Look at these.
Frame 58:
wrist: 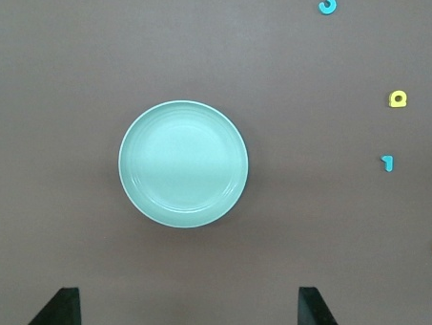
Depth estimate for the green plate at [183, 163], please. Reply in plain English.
From the viewpoint of this photo, the green plate at [183, 163] is 0.584m away.
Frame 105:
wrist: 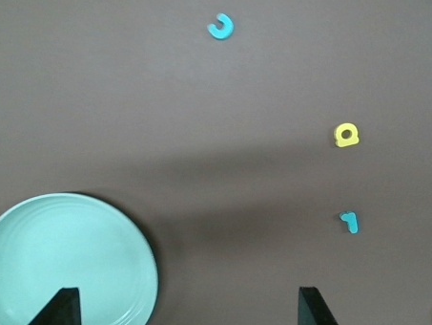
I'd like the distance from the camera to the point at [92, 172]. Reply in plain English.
Relative to the camera, the point at [92, 172] sits at a depth of 0.410m.
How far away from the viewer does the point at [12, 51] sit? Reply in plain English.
The depth of the point at [12, 51] is 0.386m.
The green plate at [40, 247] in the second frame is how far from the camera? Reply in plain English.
The depth of the green plate at [40, 247] in the second frame is 0.420m.
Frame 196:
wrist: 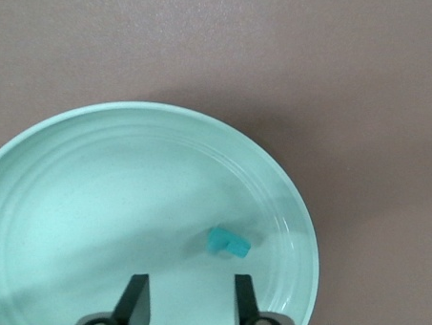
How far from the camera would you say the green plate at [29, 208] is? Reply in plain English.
Measured from the camera, the green plate at [29, 208] is 0.203m away.
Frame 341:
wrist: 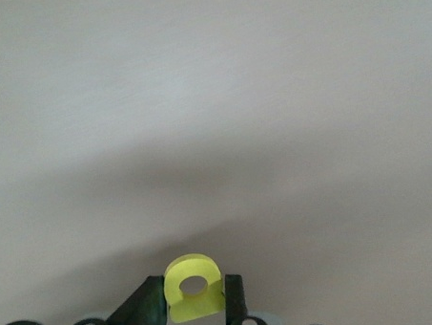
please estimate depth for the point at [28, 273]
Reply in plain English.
From where the picture was taken, the point at [28, 273] is about 0.219m away.
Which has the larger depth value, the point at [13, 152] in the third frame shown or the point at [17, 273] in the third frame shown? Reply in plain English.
Depth comparison of the point at [13, 152] in the third frame shown and the point at [17, 273] in the third frame shown: the farther is the point at [17, 273] in the third frame shown.
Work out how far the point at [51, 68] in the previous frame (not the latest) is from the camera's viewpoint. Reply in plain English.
The camera sees the point at [51, 68] in the previous frame (not the latest) at a depth of 0.193m.
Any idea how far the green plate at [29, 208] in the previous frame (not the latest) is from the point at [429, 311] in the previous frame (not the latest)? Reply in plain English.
The real-world distance between the green plate at [29, 208] in the previous frame (not the latest) and the point at [429, 311] in the previous frame (not the latest) is approximately 0.265m.
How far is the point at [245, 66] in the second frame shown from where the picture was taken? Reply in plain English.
The point at [245, 66] in the second frame shown is at a depth of 0.394m.
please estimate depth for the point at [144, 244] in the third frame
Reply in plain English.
The point at [144, 244] in the third frame appears at a camera distance of 0.218m.
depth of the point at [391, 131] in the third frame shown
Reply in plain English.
The distance between the lens and the point at [391, 131] in the third frame shown is 0.221m.
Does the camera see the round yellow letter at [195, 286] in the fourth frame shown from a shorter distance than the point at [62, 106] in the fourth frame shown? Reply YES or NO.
YES
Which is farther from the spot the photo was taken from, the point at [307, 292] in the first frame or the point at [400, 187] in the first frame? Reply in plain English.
Given the point at [307, 292] in the first frame and the point at [400, 187] in the first frame, the farther one from the lens is the point at [400, 187] in the first frame.
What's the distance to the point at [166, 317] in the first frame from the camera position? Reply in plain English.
The image puts the point at [166, 317] in the first frame at a depth of 0.640m.
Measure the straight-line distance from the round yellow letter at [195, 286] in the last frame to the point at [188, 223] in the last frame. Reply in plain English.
The 3D distance between the round yellow letter at [195, 286] in the last frame and the point at [188, 223] in the last frame comes to 0.067m.
